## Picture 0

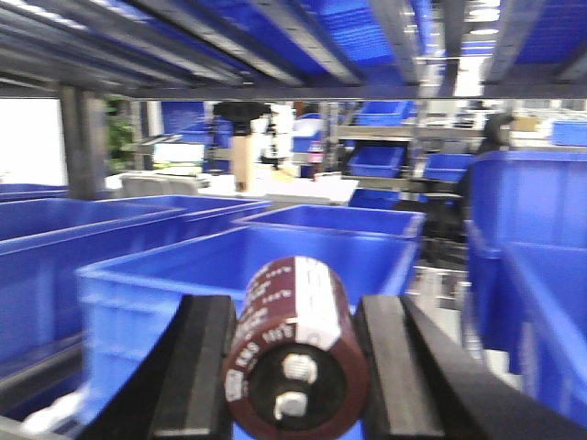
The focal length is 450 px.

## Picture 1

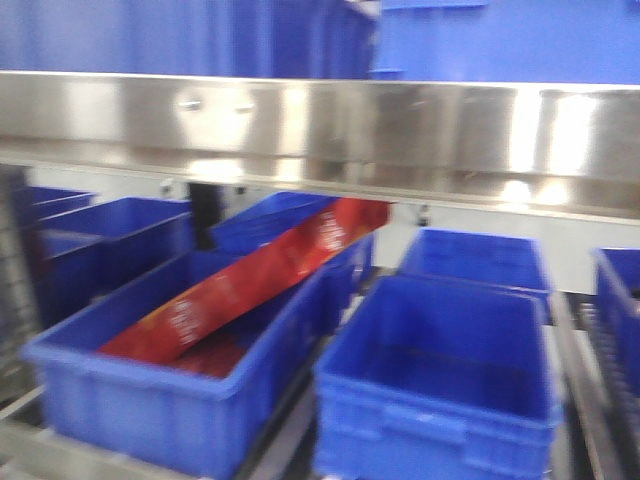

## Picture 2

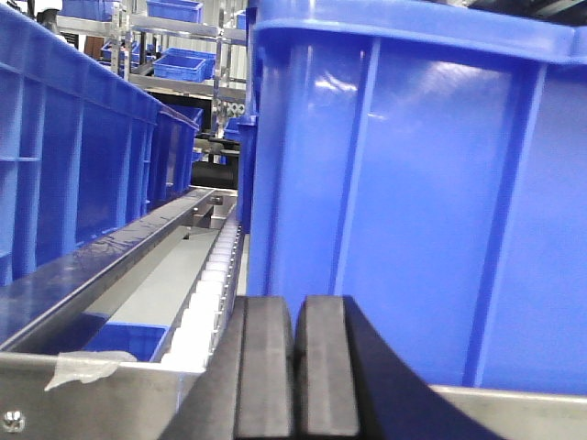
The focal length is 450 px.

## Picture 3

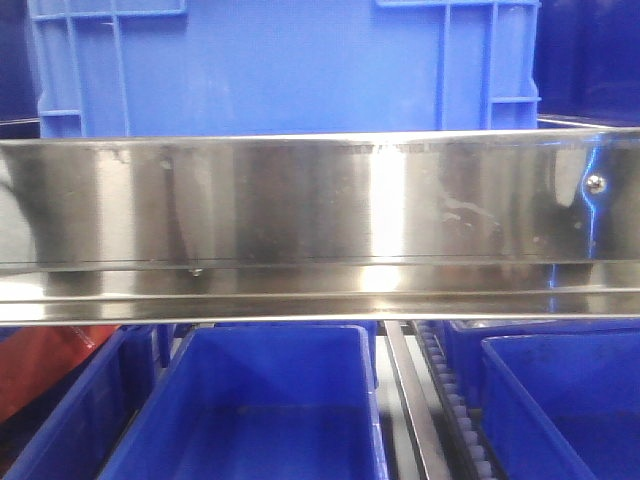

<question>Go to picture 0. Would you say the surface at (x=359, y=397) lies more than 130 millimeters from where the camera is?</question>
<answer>Nope</answer>
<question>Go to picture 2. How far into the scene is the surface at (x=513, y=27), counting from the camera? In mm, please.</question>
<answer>About 173 millimeters</answer>
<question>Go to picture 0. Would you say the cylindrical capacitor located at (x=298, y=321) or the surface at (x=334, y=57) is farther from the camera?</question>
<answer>The surface at (x=334, y=57)</answer>
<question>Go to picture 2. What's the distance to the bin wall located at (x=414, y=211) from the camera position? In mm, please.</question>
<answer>About 191 millimeters</answer>
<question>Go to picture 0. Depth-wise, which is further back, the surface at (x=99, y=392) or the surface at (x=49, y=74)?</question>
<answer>The surface at (x=49, y=74)</answer>
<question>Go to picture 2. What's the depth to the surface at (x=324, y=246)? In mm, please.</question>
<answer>About 192 millimeters</answer>
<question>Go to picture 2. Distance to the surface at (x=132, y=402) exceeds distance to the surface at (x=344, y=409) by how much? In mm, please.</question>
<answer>About 118 millimeters</answer>
